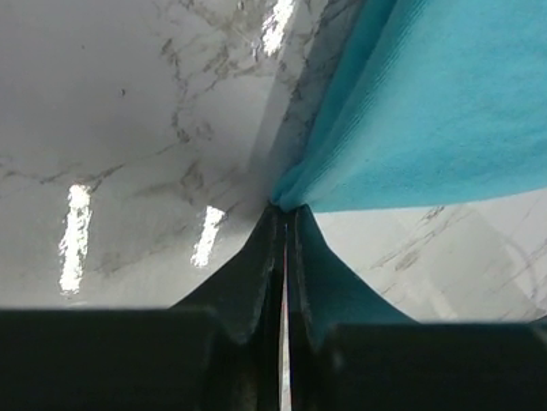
| the teal cloth seen at x=538, y=17 left/right from fingers | 71 mm to the right |
| forward gap from the jaw tips along the approach axis to the teal cloth seen at x=538, y=17 | 42 mm |
